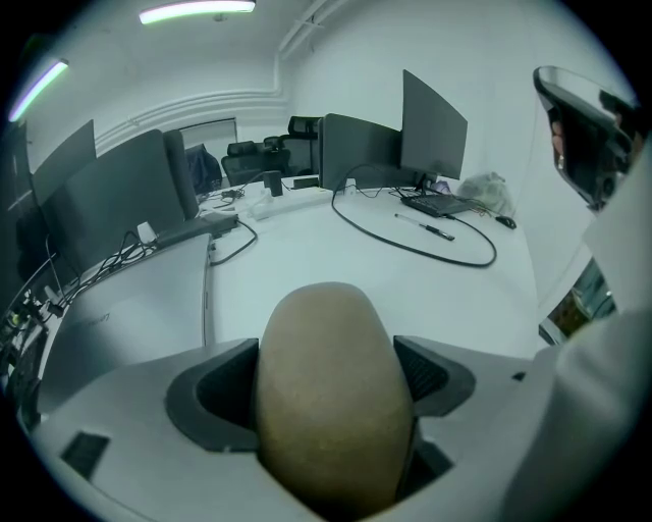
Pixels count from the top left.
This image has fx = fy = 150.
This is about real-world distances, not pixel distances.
The estimated distance from point 424,179 to point 305,165 is 911 millimeters.
Measured from the camera, point 424,179 sits behind point 465,271 by 470 millimeters.
As for point 227,170 and point 229,301, the farther away is point 227,170.
The z-distance from the camera to point 305,165 is 1145 millimeters.
From where the picture was taken, point 209,207 is about 468 millimeters away.
Judging by eye, point 258,307 is 159 millimeters from the camera.
